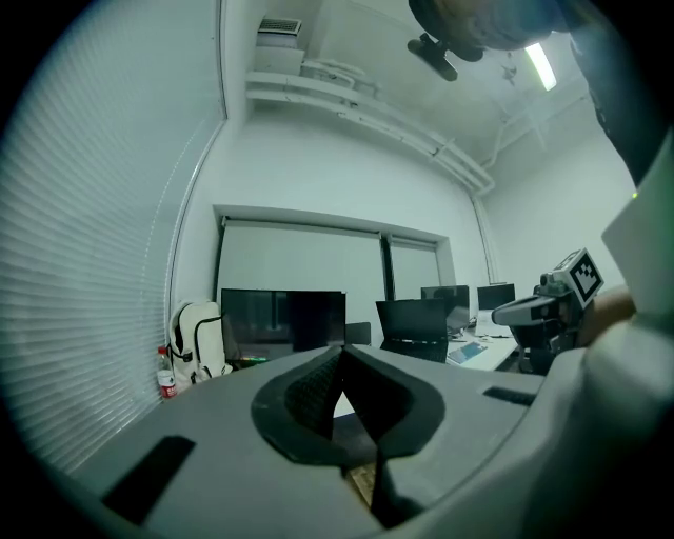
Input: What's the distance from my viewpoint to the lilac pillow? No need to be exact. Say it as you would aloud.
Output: no lilac pillow in this image
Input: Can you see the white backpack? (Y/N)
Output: Y
